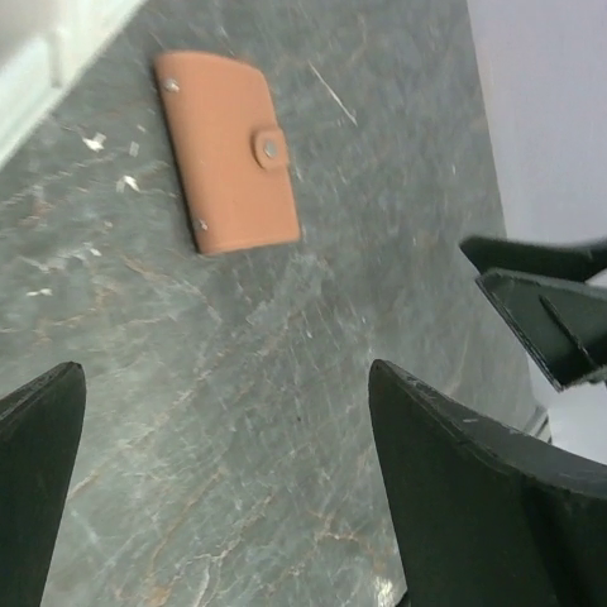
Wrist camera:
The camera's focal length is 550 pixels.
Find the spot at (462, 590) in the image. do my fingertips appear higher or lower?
In the image, the fingertips appear higher than the spot at (462, 590).
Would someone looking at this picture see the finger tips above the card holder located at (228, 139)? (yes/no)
No.
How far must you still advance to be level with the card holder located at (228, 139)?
Close to 17.3 cm.
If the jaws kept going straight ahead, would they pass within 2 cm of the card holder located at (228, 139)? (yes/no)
No
